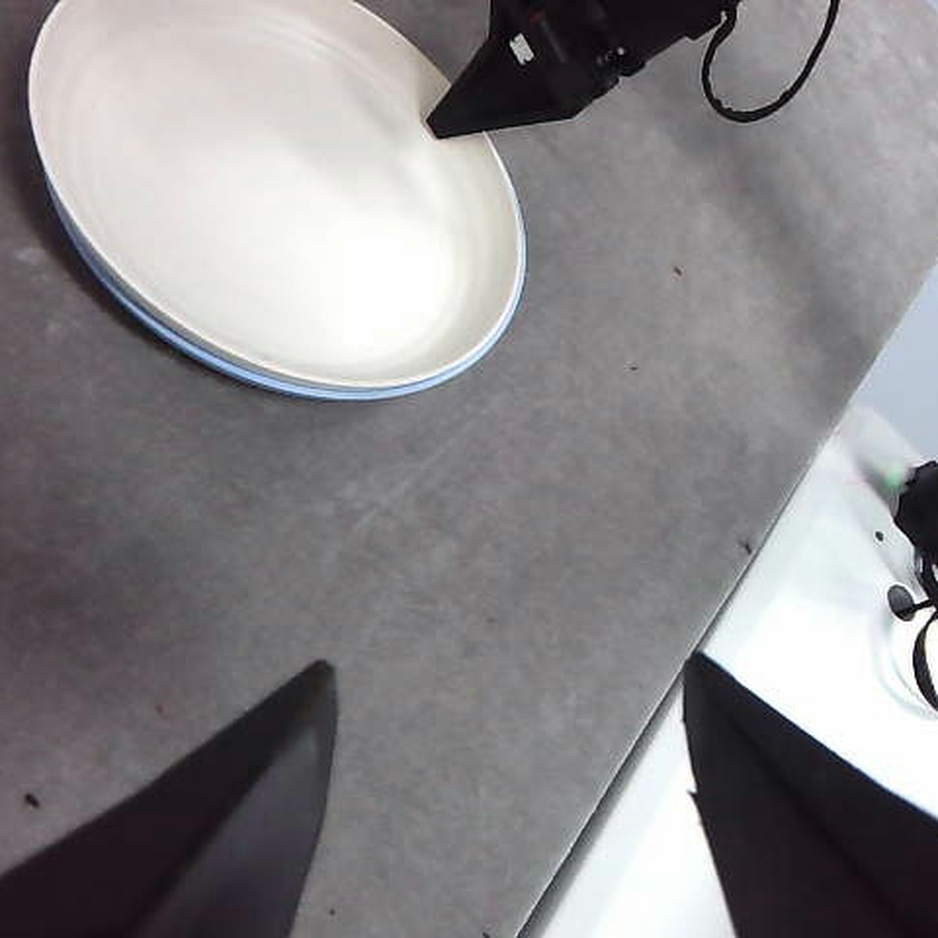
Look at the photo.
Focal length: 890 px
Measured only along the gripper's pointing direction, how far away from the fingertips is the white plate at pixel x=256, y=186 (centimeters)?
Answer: 29.4
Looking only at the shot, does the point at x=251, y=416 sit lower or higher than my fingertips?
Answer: higher
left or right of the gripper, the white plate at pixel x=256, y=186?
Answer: left
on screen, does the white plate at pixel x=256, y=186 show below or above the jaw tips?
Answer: above
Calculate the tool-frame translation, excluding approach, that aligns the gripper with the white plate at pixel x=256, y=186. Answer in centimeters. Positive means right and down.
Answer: -11.1, -5.1
